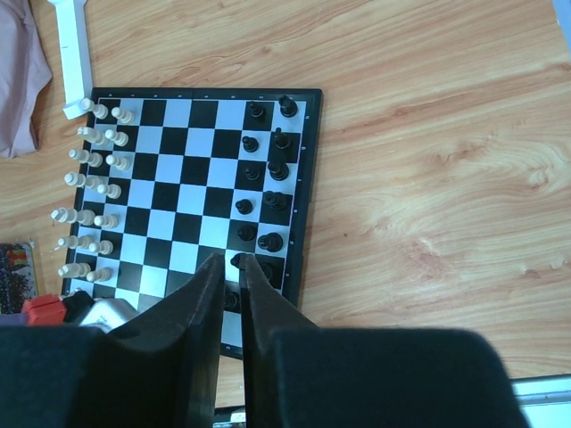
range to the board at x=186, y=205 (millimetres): 418
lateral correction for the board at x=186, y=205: left
